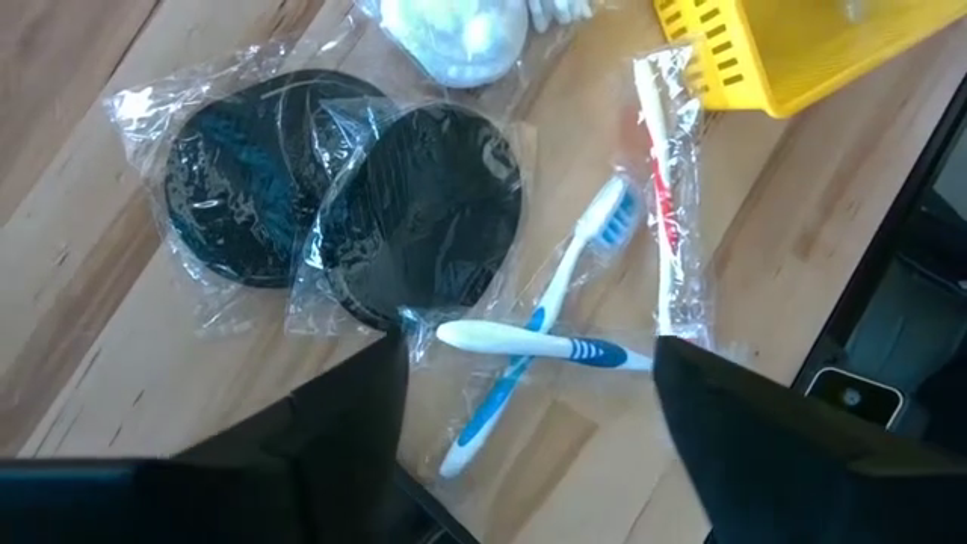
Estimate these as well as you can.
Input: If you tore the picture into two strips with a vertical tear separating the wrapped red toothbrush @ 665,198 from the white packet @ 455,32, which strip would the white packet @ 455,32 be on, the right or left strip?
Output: left
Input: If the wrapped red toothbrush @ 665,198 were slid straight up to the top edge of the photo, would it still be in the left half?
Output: no
